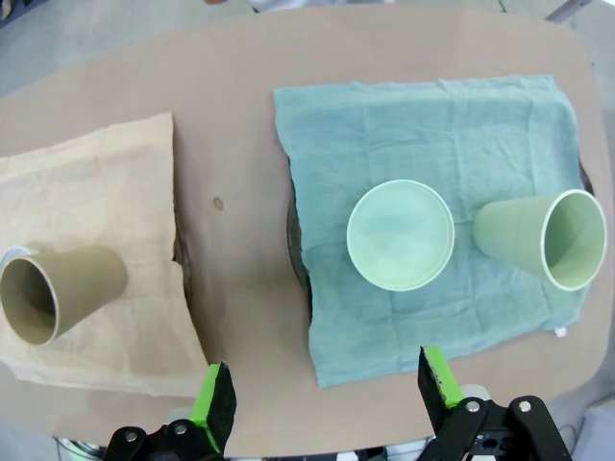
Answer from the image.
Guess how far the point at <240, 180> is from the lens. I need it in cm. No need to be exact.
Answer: 39 cm.
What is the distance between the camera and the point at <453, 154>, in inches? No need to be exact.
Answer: 14 in.
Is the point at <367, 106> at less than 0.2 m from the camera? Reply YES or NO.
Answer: NO.
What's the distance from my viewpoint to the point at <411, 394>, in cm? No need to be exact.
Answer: 43 cm.
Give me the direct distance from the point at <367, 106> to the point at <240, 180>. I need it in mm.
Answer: 167 mm.
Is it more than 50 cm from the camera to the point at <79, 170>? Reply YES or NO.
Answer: NO.
